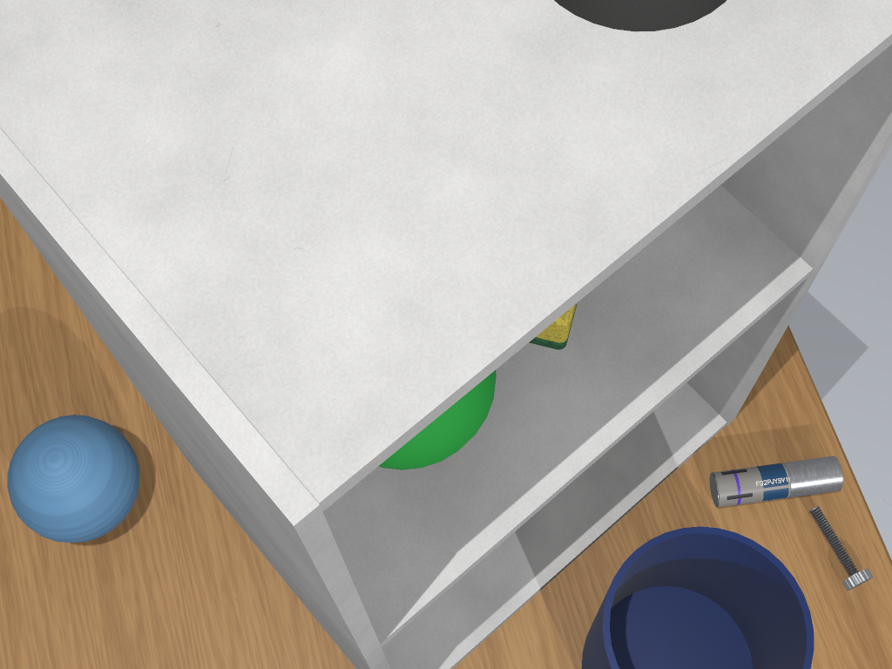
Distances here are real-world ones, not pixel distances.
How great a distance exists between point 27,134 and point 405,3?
0.101 meters

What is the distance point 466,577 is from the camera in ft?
2.082

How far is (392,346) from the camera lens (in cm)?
28.4

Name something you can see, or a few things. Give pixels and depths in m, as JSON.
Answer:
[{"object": "ball", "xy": [73, 478], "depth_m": 0.603}, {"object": "bolt", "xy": [841, 554], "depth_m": 0.633}]

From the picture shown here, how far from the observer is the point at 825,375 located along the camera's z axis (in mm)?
1388

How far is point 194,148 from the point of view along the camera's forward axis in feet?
1.005

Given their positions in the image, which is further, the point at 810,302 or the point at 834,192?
the point at 810,302

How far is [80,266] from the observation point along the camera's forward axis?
294mm

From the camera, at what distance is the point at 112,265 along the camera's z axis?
0.963 feet

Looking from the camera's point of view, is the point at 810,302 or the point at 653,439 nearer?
the point at 653,439

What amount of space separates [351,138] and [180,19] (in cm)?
5.8

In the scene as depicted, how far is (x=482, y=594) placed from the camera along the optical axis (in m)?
0.631

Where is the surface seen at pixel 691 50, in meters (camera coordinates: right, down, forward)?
(0.062, -0.072, 0.314)

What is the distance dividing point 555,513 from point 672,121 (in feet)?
1.214

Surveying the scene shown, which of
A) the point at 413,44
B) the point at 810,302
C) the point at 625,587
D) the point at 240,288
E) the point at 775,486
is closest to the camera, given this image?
the point at 240,288

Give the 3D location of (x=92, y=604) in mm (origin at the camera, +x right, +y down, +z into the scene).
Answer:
(-181, 139, 641)

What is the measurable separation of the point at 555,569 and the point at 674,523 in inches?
2.69

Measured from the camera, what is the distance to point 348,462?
27.4 cm
